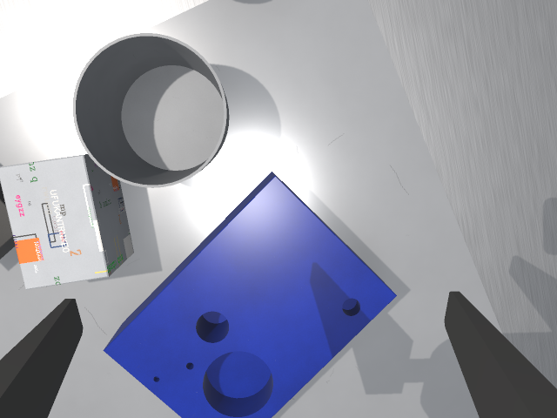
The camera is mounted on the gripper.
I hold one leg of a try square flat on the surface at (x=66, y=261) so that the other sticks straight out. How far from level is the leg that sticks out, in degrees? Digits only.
90
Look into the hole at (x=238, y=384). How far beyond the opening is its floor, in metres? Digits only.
0.03
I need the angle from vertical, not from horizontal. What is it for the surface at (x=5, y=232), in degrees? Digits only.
90
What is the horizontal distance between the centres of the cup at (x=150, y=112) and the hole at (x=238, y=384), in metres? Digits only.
0.21
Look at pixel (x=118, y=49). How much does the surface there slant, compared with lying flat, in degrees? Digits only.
90
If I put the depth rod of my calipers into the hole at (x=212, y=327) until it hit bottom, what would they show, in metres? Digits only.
0.04
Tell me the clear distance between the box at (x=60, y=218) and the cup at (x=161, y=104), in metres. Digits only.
0.01
